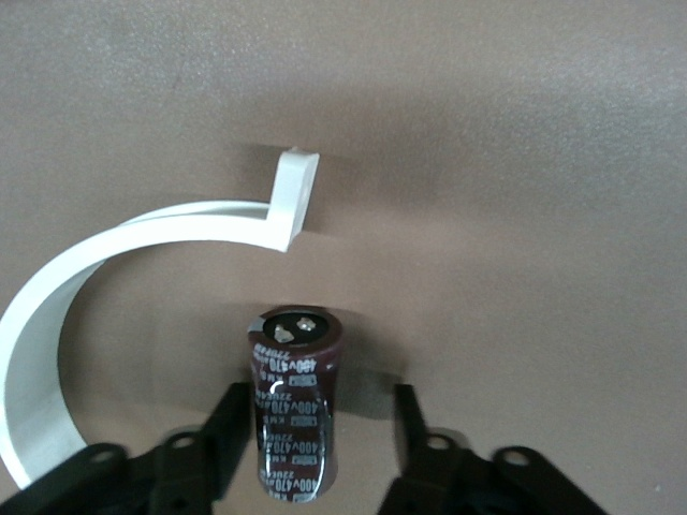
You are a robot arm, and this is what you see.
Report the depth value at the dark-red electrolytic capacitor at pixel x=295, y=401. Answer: 12.6 cm.
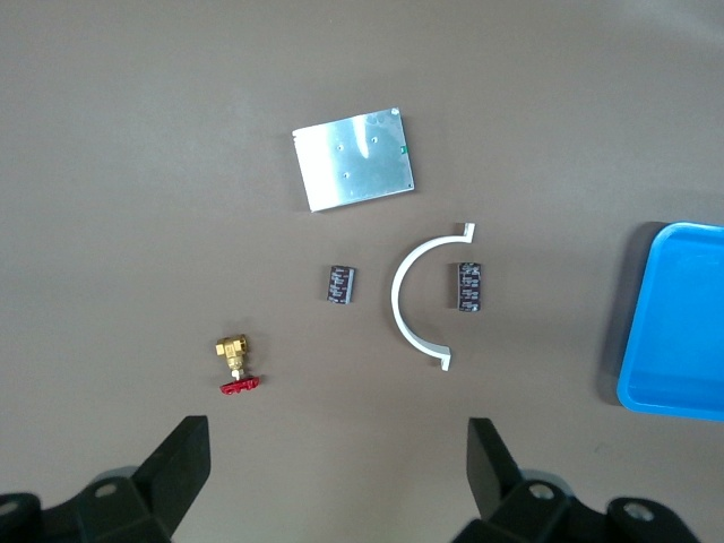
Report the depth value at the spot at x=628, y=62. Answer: 54.9 cm.
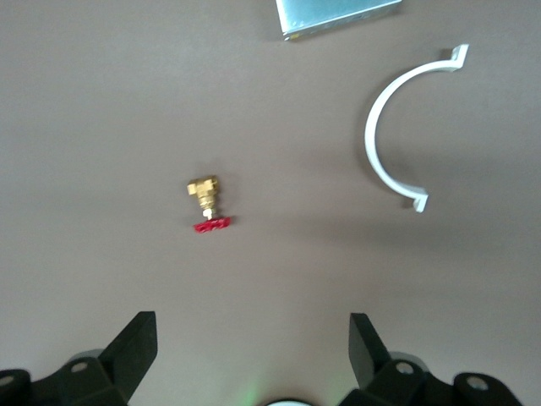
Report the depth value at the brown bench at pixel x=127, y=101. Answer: 43.8 cm.
